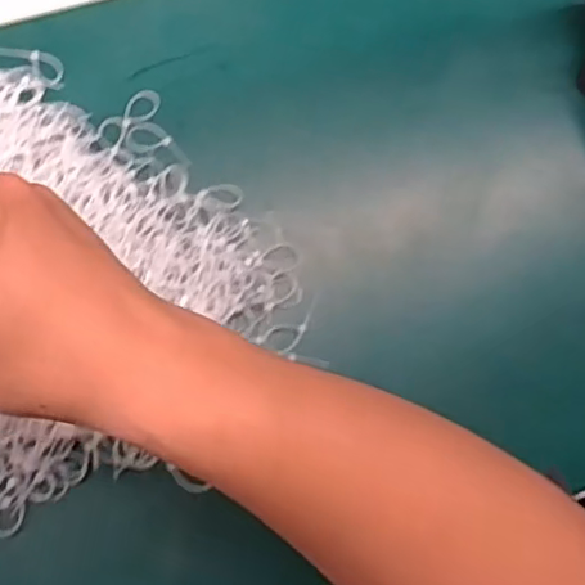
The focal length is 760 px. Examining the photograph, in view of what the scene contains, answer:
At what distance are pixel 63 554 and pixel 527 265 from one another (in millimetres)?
289

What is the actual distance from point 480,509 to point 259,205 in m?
0.198

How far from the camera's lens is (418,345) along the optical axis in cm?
43.2

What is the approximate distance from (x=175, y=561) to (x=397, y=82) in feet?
0.944

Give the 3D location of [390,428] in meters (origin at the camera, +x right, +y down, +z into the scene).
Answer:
(0.034, 0.047, 0.294)

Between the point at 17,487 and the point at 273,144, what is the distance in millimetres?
225

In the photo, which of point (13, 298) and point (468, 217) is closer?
point (13, 298)

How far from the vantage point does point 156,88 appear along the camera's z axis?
1.402 feet

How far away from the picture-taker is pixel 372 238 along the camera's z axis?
1.435 ft

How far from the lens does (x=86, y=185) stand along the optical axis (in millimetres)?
395

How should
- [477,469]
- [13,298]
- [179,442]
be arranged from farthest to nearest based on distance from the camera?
[477,469]
[179,442]
[13,298]

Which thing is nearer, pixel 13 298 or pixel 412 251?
pixel 13 298

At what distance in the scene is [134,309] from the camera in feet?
0.890

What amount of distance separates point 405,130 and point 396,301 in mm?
101

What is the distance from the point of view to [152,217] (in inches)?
15.87

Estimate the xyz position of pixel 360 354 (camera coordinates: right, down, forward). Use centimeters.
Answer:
(3.4, 3.0, 42.3)

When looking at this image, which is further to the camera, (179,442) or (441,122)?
(441,122)

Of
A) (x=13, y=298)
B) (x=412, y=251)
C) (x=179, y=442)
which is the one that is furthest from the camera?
(x=412, y=251)

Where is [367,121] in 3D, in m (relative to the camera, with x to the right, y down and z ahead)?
(0.043, -0.102, 0.445)

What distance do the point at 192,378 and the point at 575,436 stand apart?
0.793 feet

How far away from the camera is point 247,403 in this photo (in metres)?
0.280

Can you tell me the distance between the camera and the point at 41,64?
0.419m

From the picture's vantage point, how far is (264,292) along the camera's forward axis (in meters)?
0.415
